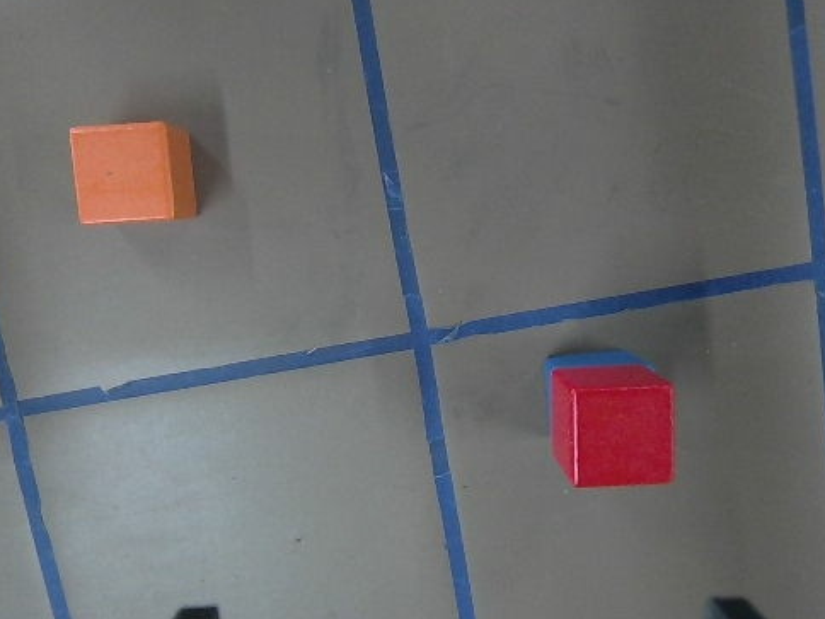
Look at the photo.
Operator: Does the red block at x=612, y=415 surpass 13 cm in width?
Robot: no
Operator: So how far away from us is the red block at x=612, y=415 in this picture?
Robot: Maybe 37.6 cm.
